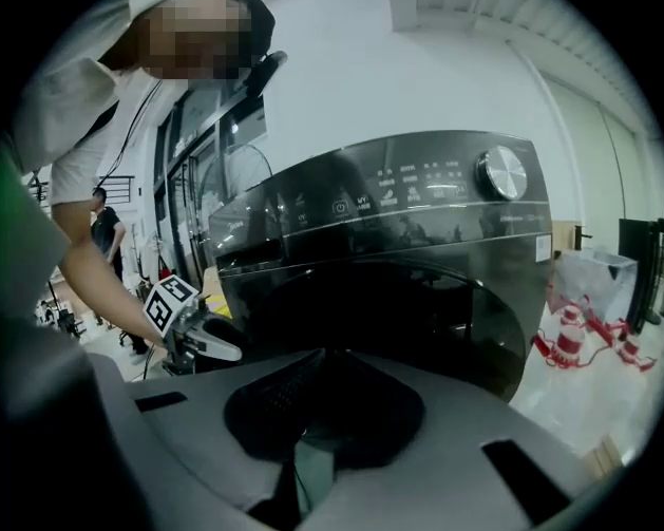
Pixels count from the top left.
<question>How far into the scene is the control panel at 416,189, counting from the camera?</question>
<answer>15.6 cm</answer>
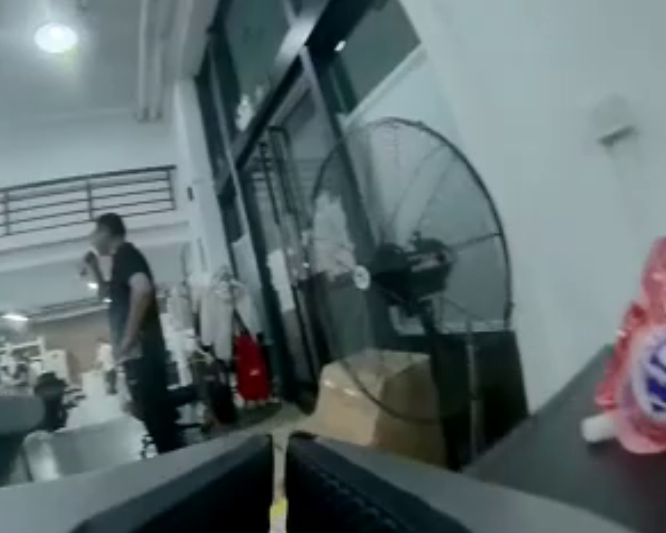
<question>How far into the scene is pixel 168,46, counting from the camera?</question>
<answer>412.4 cm</answer>
